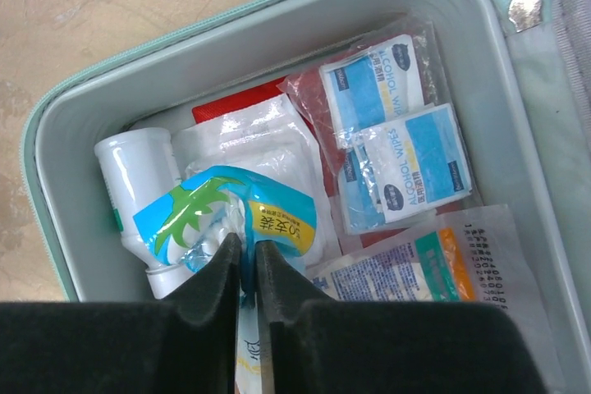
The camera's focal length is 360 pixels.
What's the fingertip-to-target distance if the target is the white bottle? 92 mm
